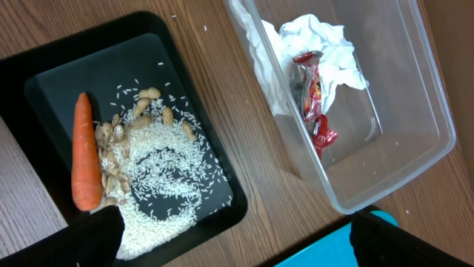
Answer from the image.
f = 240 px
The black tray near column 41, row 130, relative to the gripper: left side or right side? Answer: left
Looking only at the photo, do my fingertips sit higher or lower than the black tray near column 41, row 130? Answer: lower
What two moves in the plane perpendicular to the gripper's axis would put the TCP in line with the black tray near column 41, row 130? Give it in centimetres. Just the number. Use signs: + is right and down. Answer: (-22.6, 4.5)
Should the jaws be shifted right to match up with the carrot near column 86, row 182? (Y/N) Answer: N
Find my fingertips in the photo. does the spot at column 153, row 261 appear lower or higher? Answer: lower
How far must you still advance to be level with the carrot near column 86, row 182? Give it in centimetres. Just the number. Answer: 14.5
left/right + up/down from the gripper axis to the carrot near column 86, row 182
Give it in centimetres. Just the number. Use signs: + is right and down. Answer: (-17.0, 9.4)
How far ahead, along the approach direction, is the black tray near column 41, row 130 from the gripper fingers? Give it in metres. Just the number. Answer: 0.177
